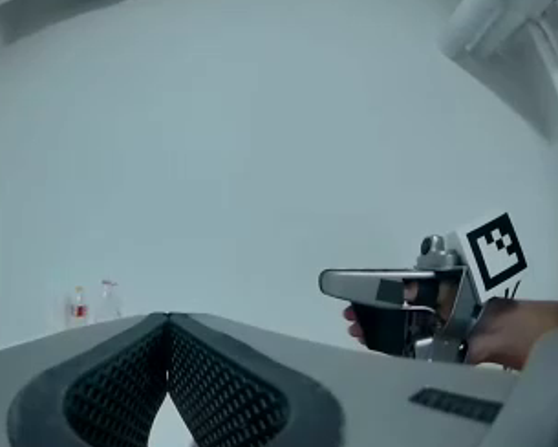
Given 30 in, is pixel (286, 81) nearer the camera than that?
no
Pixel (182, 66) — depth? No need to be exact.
roughly 45 in
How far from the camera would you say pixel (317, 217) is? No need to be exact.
roughly 44 in
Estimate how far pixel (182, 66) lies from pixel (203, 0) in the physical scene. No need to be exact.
roughly 19 in
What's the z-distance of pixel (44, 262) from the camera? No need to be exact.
roughly 39 in
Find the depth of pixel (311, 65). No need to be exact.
roughly 46 in
